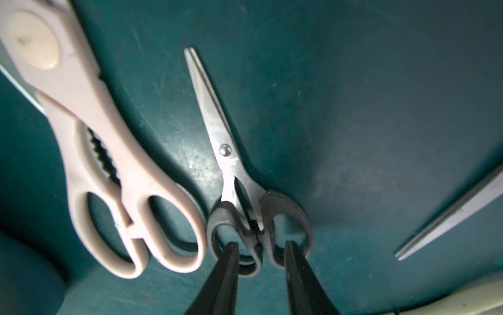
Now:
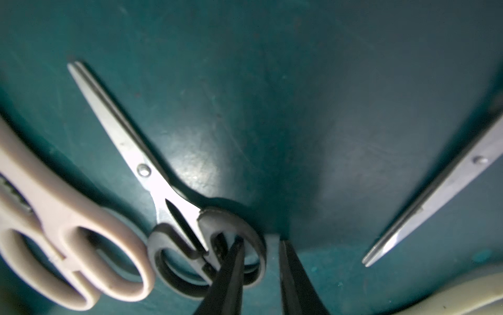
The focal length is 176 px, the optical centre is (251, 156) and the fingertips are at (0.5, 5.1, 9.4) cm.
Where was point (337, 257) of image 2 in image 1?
[372, 249]
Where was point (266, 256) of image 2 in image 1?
[311, 241]
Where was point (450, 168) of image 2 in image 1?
[492, 176]
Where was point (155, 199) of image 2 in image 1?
[224, 178]
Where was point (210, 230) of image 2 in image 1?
[270, 211]
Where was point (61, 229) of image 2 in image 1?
[139, 196]
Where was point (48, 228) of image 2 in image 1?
[126, 194]
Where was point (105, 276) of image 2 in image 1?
[162, 246]
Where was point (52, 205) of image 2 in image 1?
[138, 173]
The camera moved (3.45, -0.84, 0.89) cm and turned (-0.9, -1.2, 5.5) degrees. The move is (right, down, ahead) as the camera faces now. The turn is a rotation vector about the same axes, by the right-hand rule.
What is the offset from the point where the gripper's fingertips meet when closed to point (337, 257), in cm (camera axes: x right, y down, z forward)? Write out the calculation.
Same point in image 1: (372, 249)
Lens distortion: small
Corrected for the turn = (372, 249) rotated by (0.9, 1.2, -5.5) degrees = (385, 235)
Disparity in x = 385 - 337 = 48 px
Pixels from centre = 385 - 251 = 134 px
Depth = (focal length × move right - pixels from centre × move ahead) / disparity = (176 × 3.45 - 134 × 0.89) / 48 = (607.2 - 119.26) / 48 = 487.94 / 48 = 10.2 cm
Right of the camera ≈ 5.0 cm
Down from the camera ≈ 5.5 cm
From the fingertips = (right, down, depth) - fingertips = (5.0, 5.5, 10.2) - (0.5, 5.1, 9.4) = (4.5, 0.4, 0.8) cm
Between the fingers? maybe
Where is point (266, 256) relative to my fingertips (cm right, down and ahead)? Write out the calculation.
Same point in image 1: (311, 241)
Lens distortion: small
Corrected for the turn = (311, 241) rotated by (0.9, 1.2, -5.5) degrees = (322, 232)
Disparity in x = 322 - 266 = 56 px
Pixels from centre = 322 - 251 = 71 px
Depth = (focal length × move right - pixels from centre × move ahead) / disparity = (176 × 3.45 - 71 × 0.89) / 56 = (607.2 - 63.19) / 56 = 544.01 / 56 = 9.7 cm
Right of the camera ≈ 0.8 cm
Down from the camera ≈ 5.2 cm
From the fingertips = (right, down, depth) - fingertips = (0.8, 5.2, 9.7) - (0.5, 5.1, 9.4) = (0.3, 0.1, 0.3) cm
Between the fingers? yes
